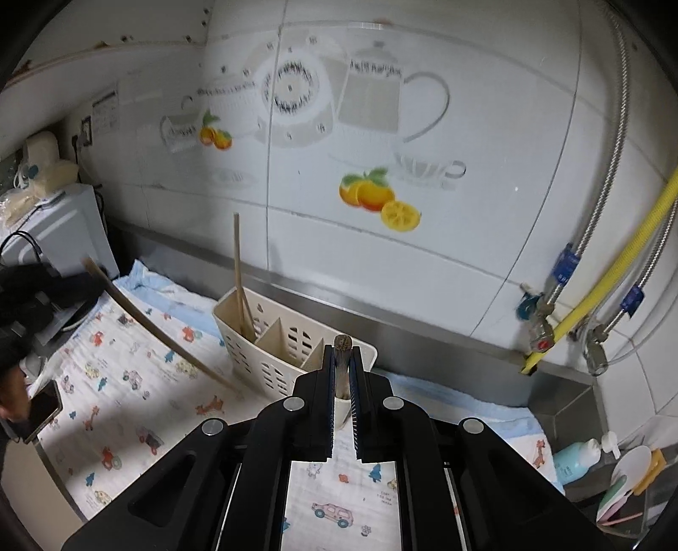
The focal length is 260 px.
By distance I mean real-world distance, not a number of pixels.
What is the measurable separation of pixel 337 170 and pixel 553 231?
0.27 m

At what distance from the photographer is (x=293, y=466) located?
0.933 ft

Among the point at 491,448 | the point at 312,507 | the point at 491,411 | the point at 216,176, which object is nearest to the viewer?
the point at 491,448

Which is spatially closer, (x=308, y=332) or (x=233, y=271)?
(x=308, y=332)

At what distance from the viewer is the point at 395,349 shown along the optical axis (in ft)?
1.25

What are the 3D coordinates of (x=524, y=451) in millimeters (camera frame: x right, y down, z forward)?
(316, 277, 291)

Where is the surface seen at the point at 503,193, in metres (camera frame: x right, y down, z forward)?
(0.178, -0.102, 0.227)

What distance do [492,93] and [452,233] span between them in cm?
16.9

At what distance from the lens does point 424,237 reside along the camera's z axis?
11.50 inches

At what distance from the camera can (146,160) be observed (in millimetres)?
351

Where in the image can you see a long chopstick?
[159,333]

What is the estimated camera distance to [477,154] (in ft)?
0.70

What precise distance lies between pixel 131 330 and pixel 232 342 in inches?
11.43

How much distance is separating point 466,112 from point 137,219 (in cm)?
65.4

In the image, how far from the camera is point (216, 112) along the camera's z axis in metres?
0.27

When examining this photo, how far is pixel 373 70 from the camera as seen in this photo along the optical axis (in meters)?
0.20

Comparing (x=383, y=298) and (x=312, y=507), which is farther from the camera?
(x=383, y=298)

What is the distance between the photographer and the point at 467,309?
1.078 feet
